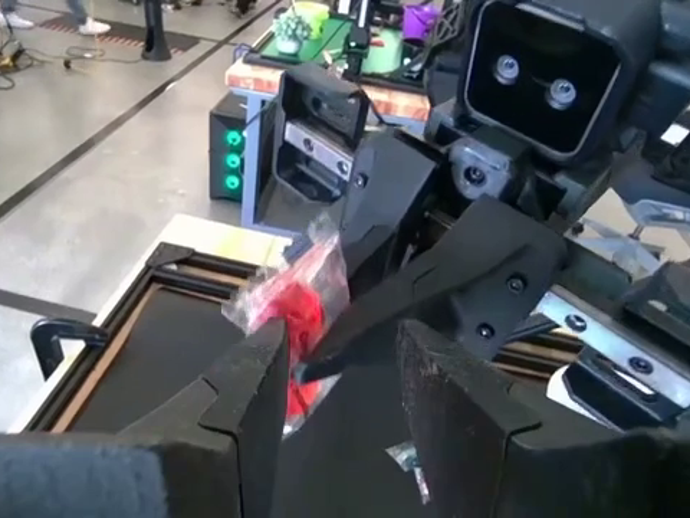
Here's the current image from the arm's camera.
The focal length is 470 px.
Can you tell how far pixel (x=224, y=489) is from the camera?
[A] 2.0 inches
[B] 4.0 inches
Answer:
[A] 2.0 inches
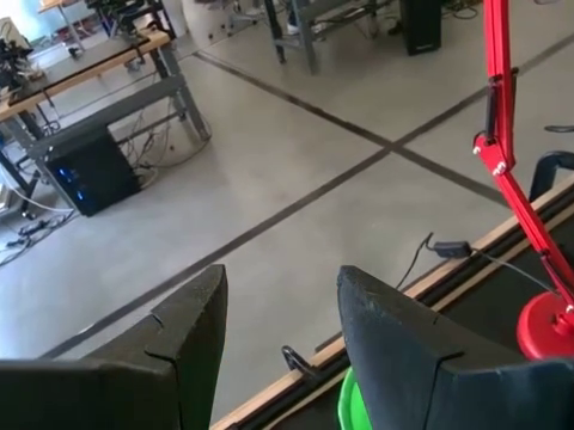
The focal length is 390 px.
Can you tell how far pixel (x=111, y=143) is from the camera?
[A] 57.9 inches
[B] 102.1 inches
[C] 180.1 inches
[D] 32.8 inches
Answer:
[B] 102.1 inches
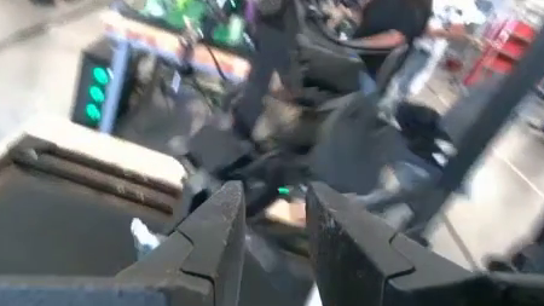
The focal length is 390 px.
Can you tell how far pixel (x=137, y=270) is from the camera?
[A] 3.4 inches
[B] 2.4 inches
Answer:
[B] 2.4 inches
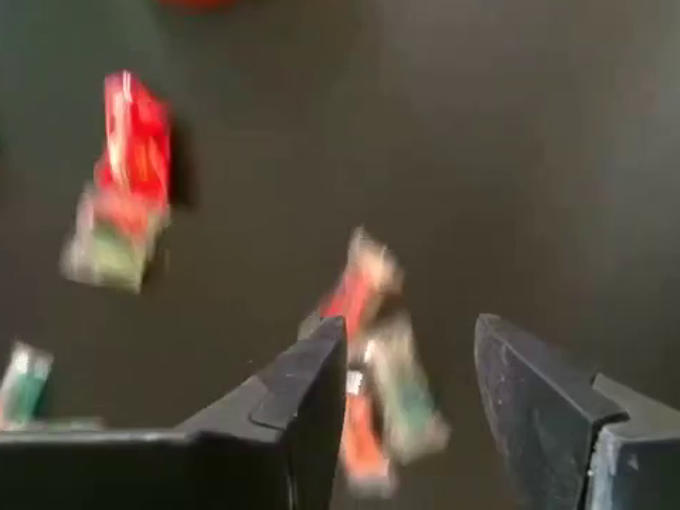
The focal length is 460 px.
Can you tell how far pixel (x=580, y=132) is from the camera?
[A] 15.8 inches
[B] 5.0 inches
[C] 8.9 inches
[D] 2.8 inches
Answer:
[C] 8.9 inches
